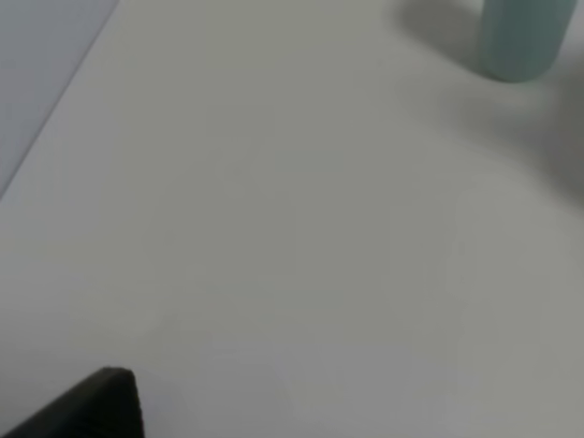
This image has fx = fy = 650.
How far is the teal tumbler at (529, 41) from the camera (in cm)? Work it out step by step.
Actual size ≈ 5.7 cm
Endpoints: (477, 41), (561, 41)
Size in the image = 561 - 477 = 84 px
Distance from the camera = focal length × actual size / size in the image = 650 × 5.7 / 84 = 44.1 cm
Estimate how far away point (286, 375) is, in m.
0.326
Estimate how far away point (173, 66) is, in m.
0.486
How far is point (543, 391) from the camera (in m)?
0.322
